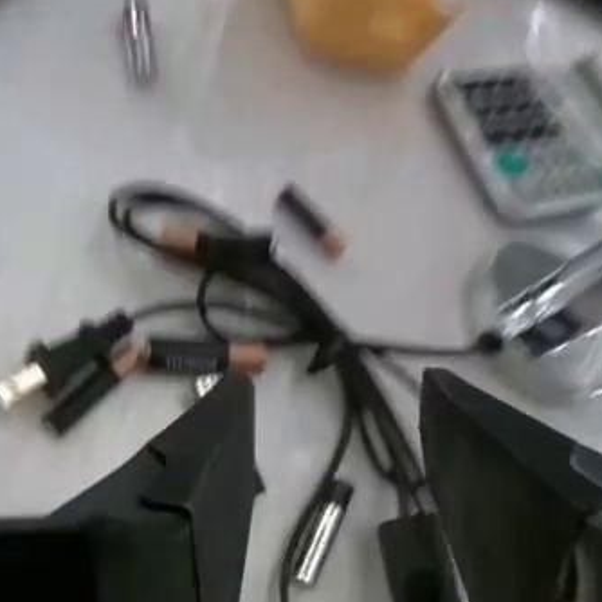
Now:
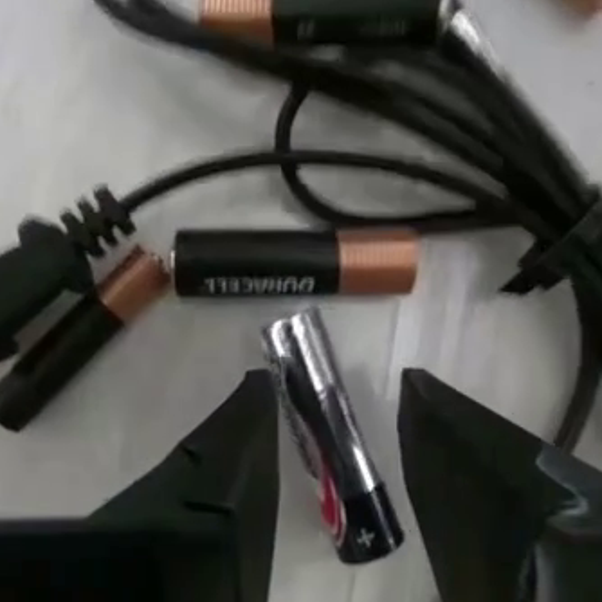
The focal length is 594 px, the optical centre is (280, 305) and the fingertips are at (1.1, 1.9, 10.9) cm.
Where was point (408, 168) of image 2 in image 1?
[258, 314]
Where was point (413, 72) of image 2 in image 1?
[260, 269]
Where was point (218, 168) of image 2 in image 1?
[169, 308]
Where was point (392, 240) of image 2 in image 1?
[254, 347]
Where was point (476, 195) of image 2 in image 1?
[290, 326]
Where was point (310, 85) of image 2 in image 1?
[215, 269]
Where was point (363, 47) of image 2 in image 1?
[237, 259]
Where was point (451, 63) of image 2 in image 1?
[277, 270]
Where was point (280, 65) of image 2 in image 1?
[199, 260]
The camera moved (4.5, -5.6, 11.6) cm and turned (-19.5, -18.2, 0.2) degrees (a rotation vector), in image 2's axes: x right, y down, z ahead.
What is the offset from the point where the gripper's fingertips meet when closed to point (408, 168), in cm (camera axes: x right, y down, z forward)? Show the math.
Same point in image 1: (258, 314)
Lens distortion: small
Corrected for the turn = (258, 314) rotated by (19.5, 18.2, -0.2) degrees = (457, 99)
Parallax in y = 99 − 168 = -69 px
Pixels from centre = 99 − 305 = -206 px
Depth = (focal length × move down − pixels from centre × move ahead) / parallax = (594 × (-5.6) − (-206) × 11.6) / (-69) = (-3326.4 − (-2389.6)) / (-69) = -936.8 / (-69) = 13.6 cm
Right of the camera = (x − centre x) × depth / focal length = (408 − 280) × 13.6 / 594 = 2.9 cm
Down from the camera = (y − centre y) × depth / focal length = (168 − 305) × 13.6 / 594 = -3.1 cm
Offset = (right, down, depth) − fingertips = (2.9, -3.1, 13.6) − (1.1, 1.9, 10.9) = (1.8, -5.0, 2.7) cm
Between the fingers? no
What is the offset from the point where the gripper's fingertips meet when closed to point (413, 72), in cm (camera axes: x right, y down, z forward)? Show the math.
Same point in image 1: (260, 269)
Lens distortion: too large to triangulate
Depth by eye ≈ 13.2 cm
Right of the camera = (x − centre x) × depth / focal length = (413 − 280) × 13.2 / 594 = 3.0 cm
Down from the camera = (y − centre y) × depth / focal length = (72 − 305) × 13.2 / 594 = -5.2 cm
Offset = (right, down, depth) − fingertips = (3.0, -5.2, 13.2) − (1.1, 1.9, 10.9) = (1.9, -7.1, 2.3) cm
Between the fingers? no
